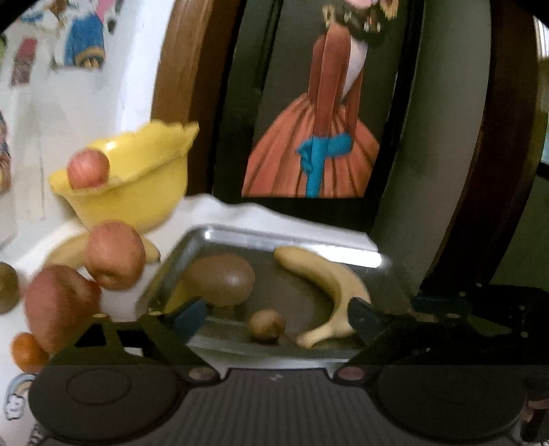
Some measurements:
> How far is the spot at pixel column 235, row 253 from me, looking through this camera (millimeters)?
322 mm.
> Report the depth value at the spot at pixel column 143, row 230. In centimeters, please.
29.7 cm.
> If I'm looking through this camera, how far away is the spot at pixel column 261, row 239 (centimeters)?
34.6 cm.
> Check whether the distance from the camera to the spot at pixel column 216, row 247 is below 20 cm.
No.
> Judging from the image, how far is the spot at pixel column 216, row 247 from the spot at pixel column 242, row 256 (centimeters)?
3.7 cm.
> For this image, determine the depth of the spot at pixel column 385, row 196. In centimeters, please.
146.9 cm.
